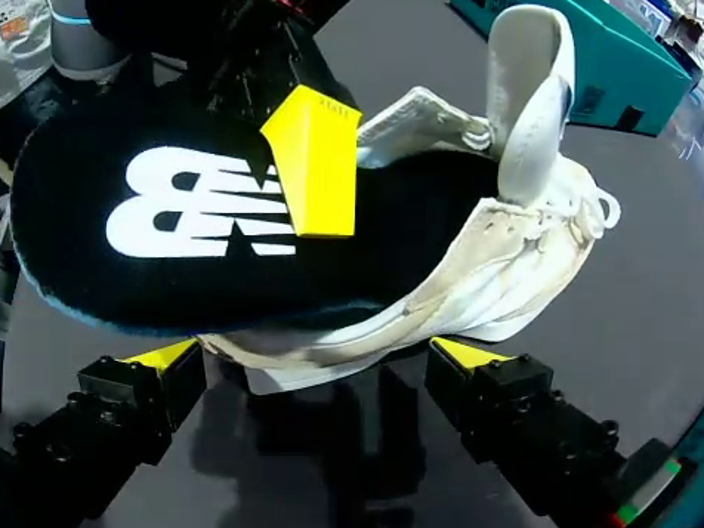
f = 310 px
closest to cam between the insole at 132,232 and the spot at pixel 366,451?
the insole at 132,232
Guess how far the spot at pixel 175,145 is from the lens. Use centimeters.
6 centimeters
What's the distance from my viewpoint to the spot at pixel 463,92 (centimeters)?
30 centimeters
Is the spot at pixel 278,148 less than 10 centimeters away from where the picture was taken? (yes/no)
yes
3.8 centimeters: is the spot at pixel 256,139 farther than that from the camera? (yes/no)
yes
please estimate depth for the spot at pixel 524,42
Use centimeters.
8 centimeters
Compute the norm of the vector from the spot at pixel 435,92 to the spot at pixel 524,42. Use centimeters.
24 centimeters
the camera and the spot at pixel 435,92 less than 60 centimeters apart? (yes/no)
yes
